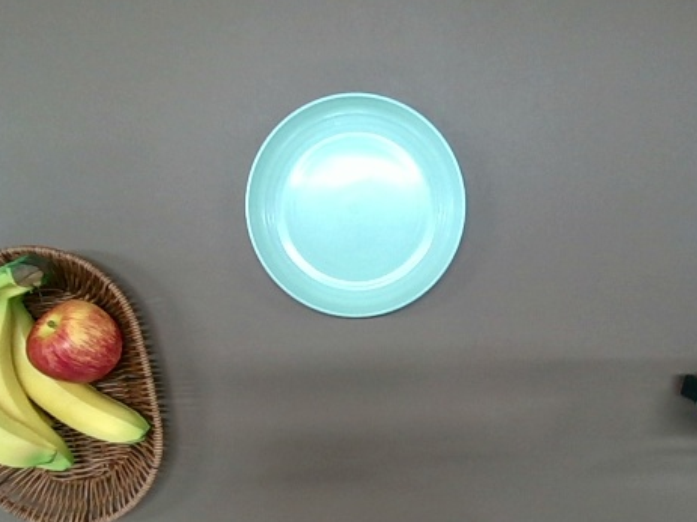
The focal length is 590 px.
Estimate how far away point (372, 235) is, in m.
0.543
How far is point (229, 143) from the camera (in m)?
0.540
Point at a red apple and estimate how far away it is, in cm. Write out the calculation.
Position in the image: (74, 343)
Endpoints: (37, 322), (116, 362)
Apparent size = √((116 - 37)² + (362 - 322)²) = 89 px
True size ≈ 7.4 cm
Distance = focal length × true size / apparent size = 590 × 7.4 / 89 = 49.1 cm
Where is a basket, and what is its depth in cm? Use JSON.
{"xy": [107, 479], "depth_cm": 57.9}
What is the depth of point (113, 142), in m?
0.544
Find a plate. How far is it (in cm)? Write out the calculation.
Position in the image: (356, 185)
Endpoints: (355, 94), (355, 316)
Apparent size = 316 - 94 = 222 px
True size ≈ 19.8 cm
Distance = focal length × true size / apparent size = 590 × 19.8 / 222 = 52.6 cm
